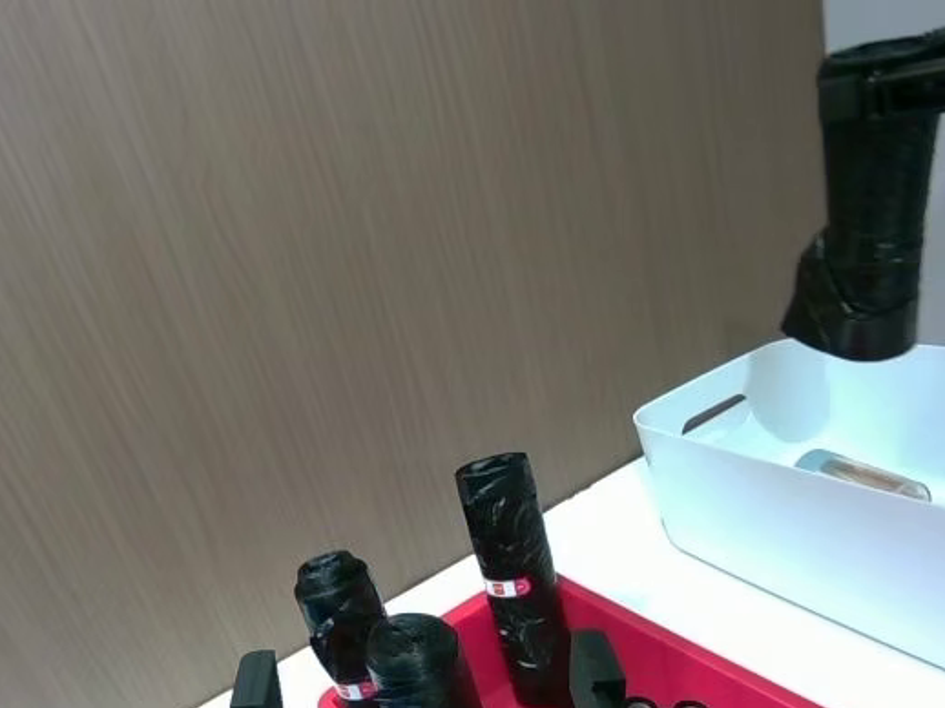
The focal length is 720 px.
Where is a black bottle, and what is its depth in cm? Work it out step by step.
Location: (495, 484)
Opposite edges: (489, 457), (551, 706)
Size in the image = √((551 − 489)² + (706 − 457)²) = 257 px
Actual size ≈ 16.2 cm
Distance = focal length × actual size / size in the image = 720 × 16.2 / 257 = 45.4 cm
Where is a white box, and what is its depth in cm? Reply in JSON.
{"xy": [876, 561], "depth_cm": 40.7}
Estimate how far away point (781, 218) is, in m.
0.771
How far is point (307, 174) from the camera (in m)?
0.536
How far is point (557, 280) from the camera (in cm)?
65.7
